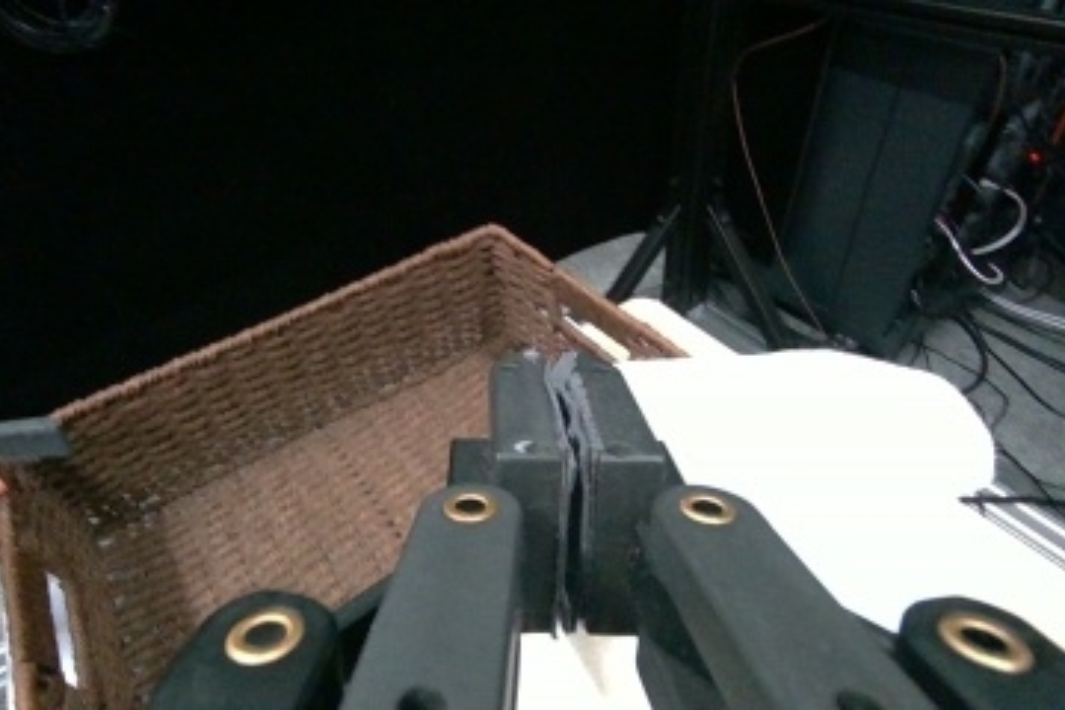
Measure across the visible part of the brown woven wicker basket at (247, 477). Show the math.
True size: about 37.8 cm
Edges: (7, 601), (610, 305)
Apparent size = sqrt((610 - 7)^2 + (601 - 305)^2) = 672 px
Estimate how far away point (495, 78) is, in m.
1.158
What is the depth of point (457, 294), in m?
0.547
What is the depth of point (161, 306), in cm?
105.8
